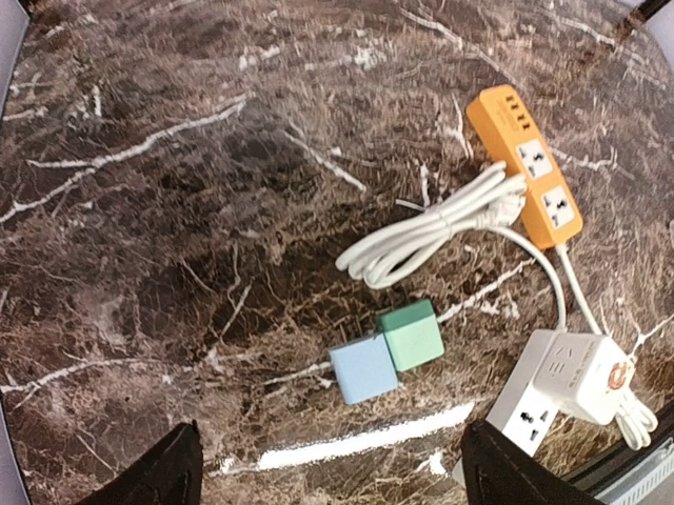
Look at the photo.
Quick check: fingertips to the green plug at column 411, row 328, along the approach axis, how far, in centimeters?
Approximately 14.8 centimeters.
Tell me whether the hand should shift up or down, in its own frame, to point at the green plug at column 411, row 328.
Down.
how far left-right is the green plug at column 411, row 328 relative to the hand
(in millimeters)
Right: 57 millimeters.
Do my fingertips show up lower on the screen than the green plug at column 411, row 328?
Yes.
